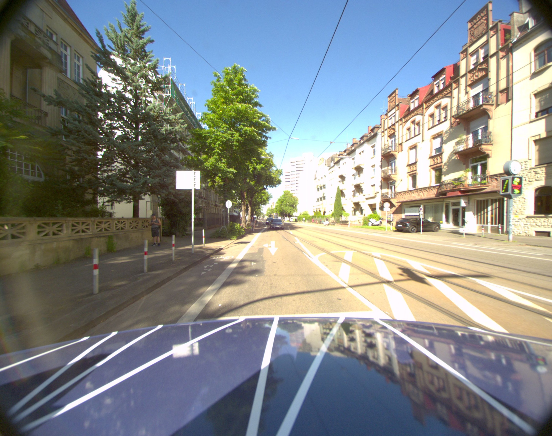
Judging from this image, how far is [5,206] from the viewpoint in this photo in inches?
213

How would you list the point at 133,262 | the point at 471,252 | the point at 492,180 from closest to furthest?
the point at 133,262, the point at 471,252, the point at 492,180

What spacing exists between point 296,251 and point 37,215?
10708 mm

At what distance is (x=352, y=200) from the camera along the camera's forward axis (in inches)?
1659

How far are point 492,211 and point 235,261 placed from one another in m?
22.5

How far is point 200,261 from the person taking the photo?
24.8ft

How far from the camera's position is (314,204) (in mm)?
71158

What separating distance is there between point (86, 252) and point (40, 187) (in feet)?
13.2

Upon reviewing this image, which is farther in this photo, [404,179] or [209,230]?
[404,179]

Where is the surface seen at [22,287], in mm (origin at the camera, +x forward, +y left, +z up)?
(4423, 5813, -1531)

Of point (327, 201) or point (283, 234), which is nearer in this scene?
point (283, 234)

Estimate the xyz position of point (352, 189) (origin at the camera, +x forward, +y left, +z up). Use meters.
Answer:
(42.25, -16.38, 6.71)

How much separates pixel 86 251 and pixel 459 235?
2389cm

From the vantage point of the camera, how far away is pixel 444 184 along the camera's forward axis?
823 inches

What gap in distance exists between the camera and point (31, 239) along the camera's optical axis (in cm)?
516

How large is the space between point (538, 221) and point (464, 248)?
8.27m

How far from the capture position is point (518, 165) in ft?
39.8

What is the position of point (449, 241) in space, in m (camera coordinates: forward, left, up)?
(14.07, -12.55, -1.58)

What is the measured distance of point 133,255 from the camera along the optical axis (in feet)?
26.3

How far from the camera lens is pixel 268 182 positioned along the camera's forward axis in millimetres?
33320

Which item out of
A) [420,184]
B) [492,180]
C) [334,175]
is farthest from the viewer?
[334,175]

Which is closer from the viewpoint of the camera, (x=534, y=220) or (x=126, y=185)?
(x=126, y=185)

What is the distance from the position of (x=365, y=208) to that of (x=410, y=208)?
10.7 m
